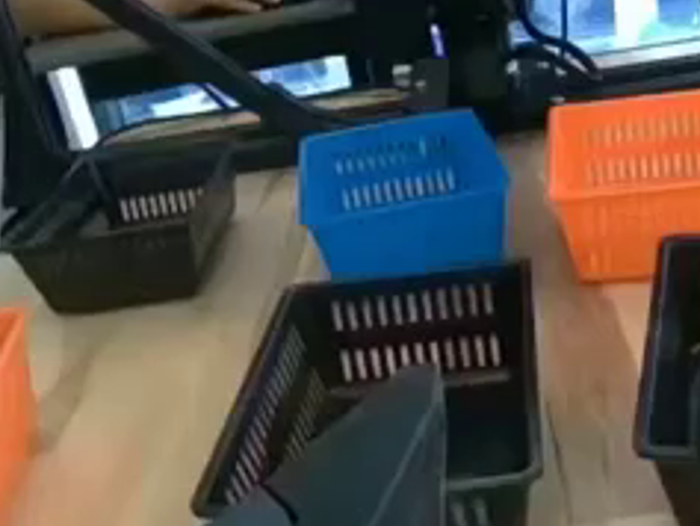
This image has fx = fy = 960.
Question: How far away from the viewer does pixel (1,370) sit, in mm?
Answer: 433 millimeters

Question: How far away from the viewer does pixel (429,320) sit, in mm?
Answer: 442 millimeters

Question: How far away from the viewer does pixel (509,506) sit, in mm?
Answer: 304 millimeters

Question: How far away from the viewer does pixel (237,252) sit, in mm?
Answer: 640 millimeters

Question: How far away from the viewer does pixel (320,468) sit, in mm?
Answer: 78 millimeters

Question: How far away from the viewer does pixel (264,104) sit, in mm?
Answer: 782 millimeters

